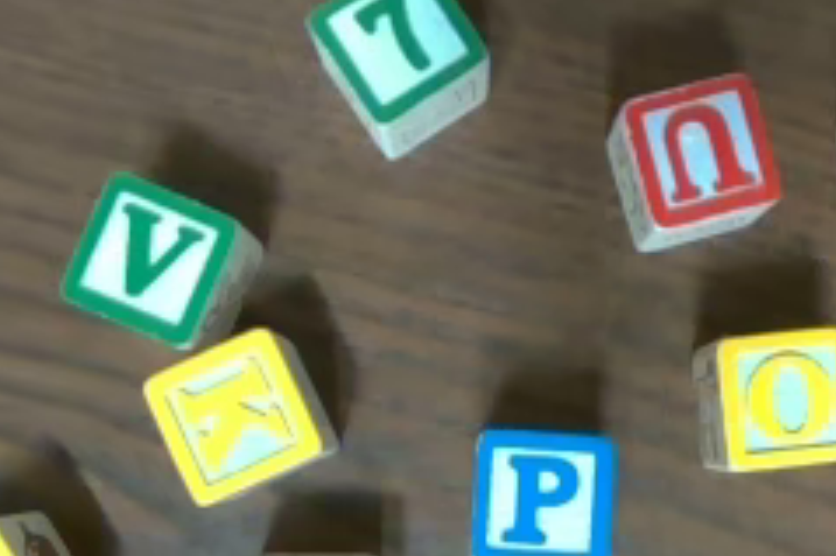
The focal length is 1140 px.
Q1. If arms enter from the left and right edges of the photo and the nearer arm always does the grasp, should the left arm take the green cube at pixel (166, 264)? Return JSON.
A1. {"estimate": "yes"}

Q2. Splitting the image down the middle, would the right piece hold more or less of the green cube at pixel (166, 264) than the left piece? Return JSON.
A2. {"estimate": "less"}

